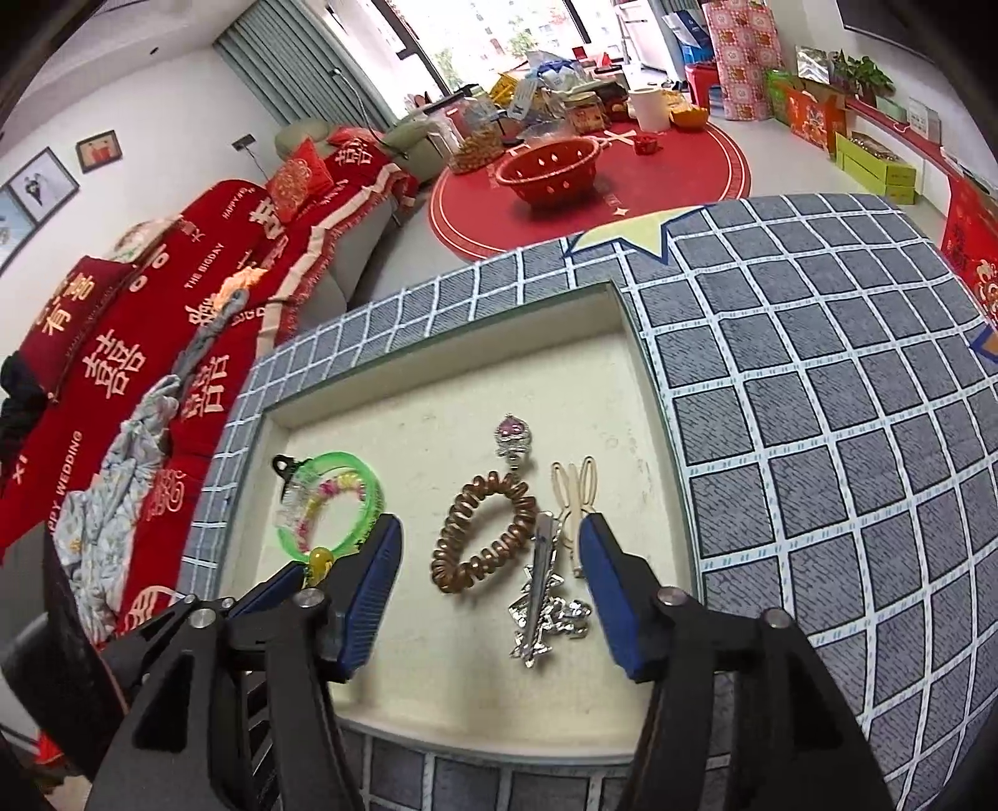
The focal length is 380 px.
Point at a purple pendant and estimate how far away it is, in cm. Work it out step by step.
Pixel: (513, 433)
Endpoints: (500, 457), (526, 423)
Span in the image = sqrt((526 - 500)**2 + (457 - 423)**2) = 43 px
Actual span ~ 2.1 cm
Depth = focal length * actual span / span in the image = 380 * 2.1 / 43 = 18.6 cm
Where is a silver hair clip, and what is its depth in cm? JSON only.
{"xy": [543, 599], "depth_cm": 14.1}
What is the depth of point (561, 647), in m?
0.14
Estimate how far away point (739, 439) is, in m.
0.15
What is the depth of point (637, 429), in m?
0.17
